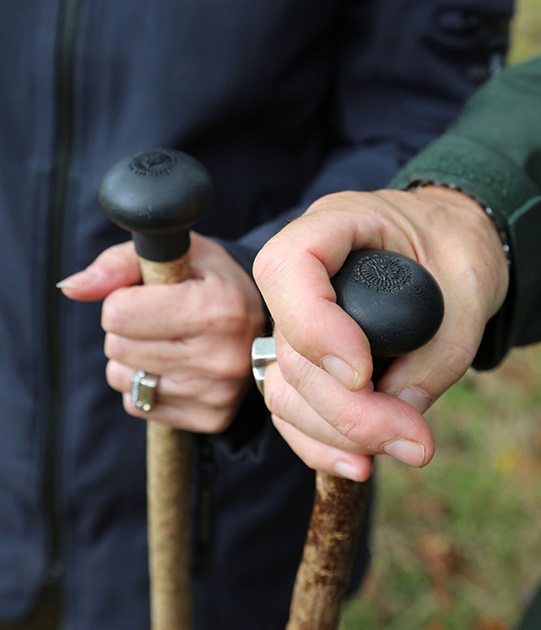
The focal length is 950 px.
1. What's the actual width across the black knob handle seen at (389, 302)? Round it. Tell me briefly.
The black knob handle seen at (389, 302): about 4 centimeters.
2. Estimate how far from the lens the silver ring seen at (262, 359) is. Round it. Tell me briefly.
Maybe 37 centimeters.
3. From the camera, how far is the black knob handle seen at (389, 302)? Round it. Tell me briefly.
33 centimeters from the camera.
4. How long is it, the silver ring seen at (262, 359)? Round it. Tell me briefly.
Looks like 2 centimeters.
